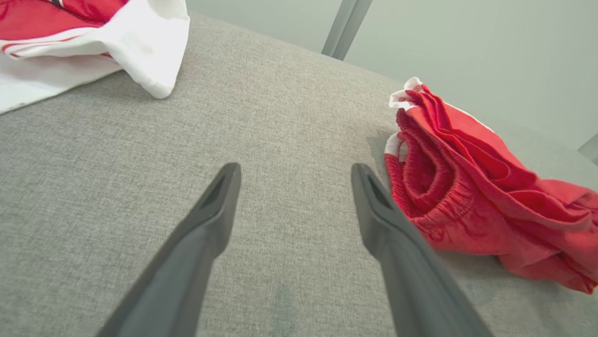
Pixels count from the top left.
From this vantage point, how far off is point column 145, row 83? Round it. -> ~19 centimetres
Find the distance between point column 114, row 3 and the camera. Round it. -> ~22 centimetres
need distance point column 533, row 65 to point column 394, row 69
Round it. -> ~40 centimetres
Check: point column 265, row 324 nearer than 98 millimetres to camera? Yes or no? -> no
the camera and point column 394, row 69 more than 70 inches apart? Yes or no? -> no
